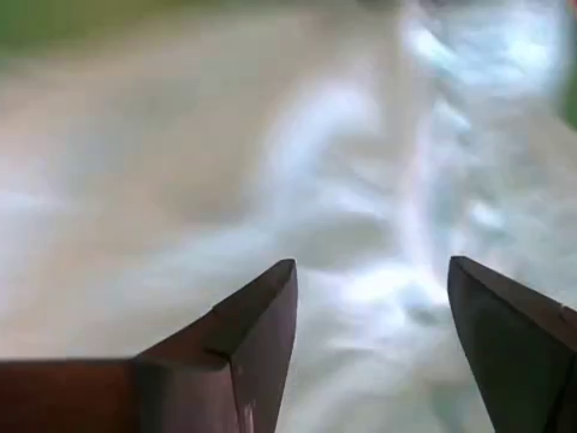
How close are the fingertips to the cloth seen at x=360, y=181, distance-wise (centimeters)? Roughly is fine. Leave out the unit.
8
